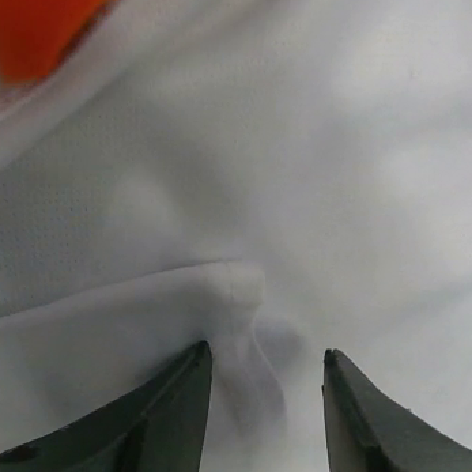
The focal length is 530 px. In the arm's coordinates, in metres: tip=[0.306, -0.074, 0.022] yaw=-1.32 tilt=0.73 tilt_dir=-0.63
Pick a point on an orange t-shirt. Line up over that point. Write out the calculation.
Orange t-shirt: at (25, 12)
Going straight down, the gripper lands at: (243, 341)
Gap right in the picture ~ -0.050 m
Gap up in the picture ~ 0.084 m
Picture right, in the arm's axes = (cos(yaw), sin(yaw)) = (cos(-1.32), sin(-1.32)) = (0.248, -0.969)
Picture up, in the arm's axes = (-sin(yaw), cos(yaw)) = (0.969, 0.248)
Move = gap right * picture right + gap up * picture up = -0.050 * (0.248, -0.969) + 0.084 * (0.969, 0.248) = (0.069, 0.069) m
Goal = tip + move = (0.306, -0.074) + (0.069, 0.069) = (0.375, -0.005) m
Length of the move = sqrt(0.069**2 + 0.069**2) = 0.098 m
Lined up already (within 0.02 m)? 0.098 >= 0.02, so no
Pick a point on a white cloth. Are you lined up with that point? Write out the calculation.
White cloth: at (433, 150)
Going straight down, the gripper lands at: (243, 341)
Gap right in the picture ~ 0.068 m
Gap up in the picture ~ 0.050 m
Picture right, in the arm's axes = (cos(yaw), sin(yaw)) = (cos(-1.32), sin(-1.32)) = (0.248, -0.969)
Picture up, in the arm's axes = (-sin(yaw), cos(yaw)) = (0.969, 0.248)
Move = gap right * picture right + gap up * picture up = 0.068 * (0.248, -0.969) + 0.050 * (0.969, 0.248) = (0.065, -0.053) m
Goal = tip + move = (0.306, -0.074) + (0.065, -0.053) = (0.371, -0.127) m
Length of the move = sqrt(0.065**2 + (-0.053)**2) = 0.084 m
Lined up (within 0.02 m)? 0.084 >= 0.02, so no
